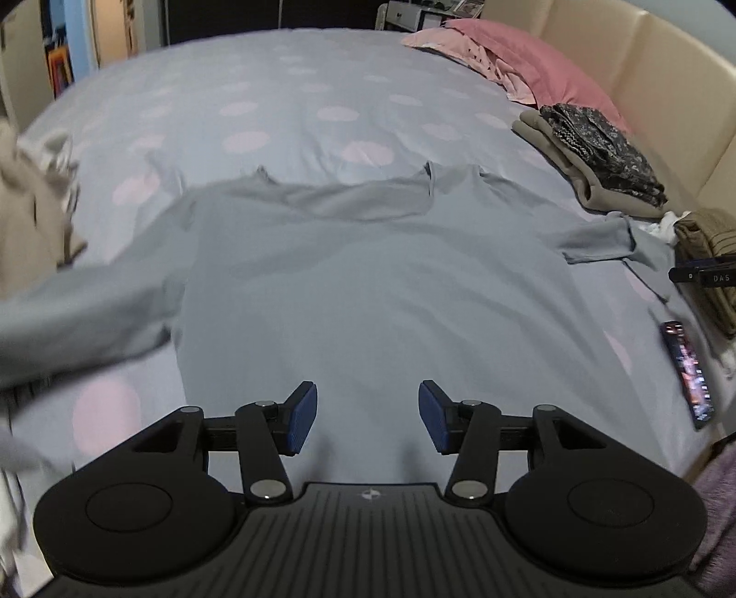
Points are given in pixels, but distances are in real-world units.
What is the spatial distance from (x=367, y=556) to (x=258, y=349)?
0.224m

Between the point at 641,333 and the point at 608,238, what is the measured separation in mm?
158

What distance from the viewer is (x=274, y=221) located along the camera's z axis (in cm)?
33.3

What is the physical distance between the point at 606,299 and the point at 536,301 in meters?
0.121

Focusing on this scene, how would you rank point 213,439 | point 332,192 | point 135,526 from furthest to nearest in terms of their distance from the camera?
point 332,192 > point 213,439 > point 135,526

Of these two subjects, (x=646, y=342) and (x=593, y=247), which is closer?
(x=646, y=342)

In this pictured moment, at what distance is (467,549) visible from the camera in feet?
0.149

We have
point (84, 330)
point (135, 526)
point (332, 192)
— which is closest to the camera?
point (135, 526)

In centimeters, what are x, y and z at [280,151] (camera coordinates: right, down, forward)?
(-12.4, -21.5, 41.8)

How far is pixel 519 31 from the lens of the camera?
2.579 ft

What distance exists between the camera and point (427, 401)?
5.06 inches

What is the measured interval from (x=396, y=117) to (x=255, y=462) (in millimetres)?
605

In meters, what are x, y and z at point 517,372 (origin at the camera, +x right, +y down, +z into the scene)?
(0.124, 0.052, 0.274)

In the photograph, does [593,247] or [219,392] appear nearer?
[219,392]

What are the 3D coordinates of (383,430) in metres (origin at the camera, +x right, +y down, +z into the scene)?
(0.008, 0.082, 0.230)

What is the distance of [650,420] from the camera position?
0.266 meters

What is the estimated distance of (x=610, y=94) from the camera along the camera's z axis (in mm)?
839

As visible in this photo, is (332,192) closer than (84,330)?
No

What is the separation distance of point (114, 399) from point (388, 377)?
0.219 m

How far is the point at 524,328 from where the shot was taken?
306mm

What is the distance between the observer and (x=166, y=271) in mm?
282

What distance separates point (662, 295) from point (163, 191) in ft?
2.295

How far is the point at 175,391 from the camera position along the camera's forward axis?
0.225 metres
